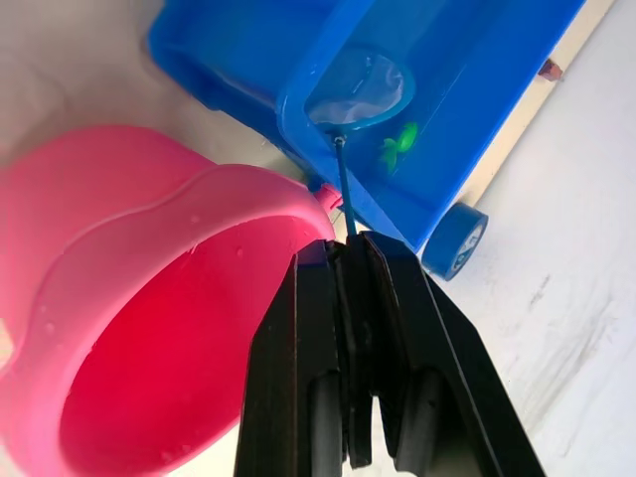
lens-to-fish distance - 0.25m
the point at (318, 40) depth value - 0.10m
